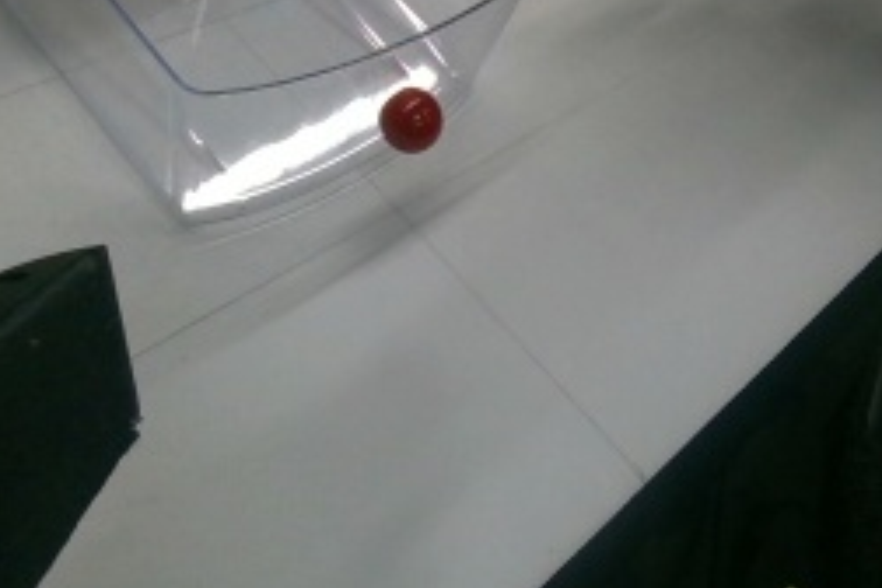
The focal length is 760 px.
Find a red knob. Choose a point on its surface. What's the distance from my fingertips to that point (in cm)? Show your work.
Where the fingertips would meet: pixel (485, 314), depth ~ 10.8 cm
Red knob: pixel (411, 110), depth ~ 20.0 cm
Ahead = object depth - fingertip depth = 20.0 - 10.8 = 9.2 cm
Right of the fingertips ~ -1.5 cm
Down from the fingertips ~ -5.8 cm
Straight-line distance = sqrt(ahead**2 + right**2 + down**2) = sqrt(9.2**2 + (-1.5)**2 + (-5.8)**2) = 11.0 cm
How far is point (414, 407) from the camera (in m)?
0.201
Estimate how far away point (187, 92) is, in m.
0.160
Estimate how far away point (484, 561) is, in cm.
18.6
